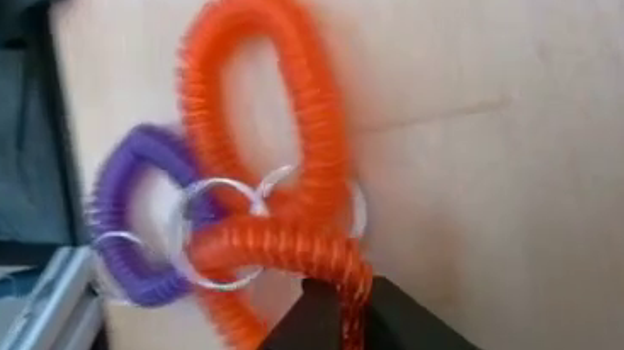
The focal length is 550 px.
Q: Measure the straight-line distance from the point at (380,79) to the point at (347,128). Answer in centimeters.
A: 1.3 cm
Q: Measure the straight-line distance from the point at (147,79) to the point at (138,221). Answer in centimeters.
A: 4.2 cm
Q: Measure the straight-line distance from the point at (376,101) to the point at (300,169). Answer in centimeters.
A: 2.1 cm
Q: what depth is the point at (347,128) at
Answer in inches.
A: 4.6 in
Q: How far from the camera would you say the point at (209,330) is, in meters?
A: 0.153 m
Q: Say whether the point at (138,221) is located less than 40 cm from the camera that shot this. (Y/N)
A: Y
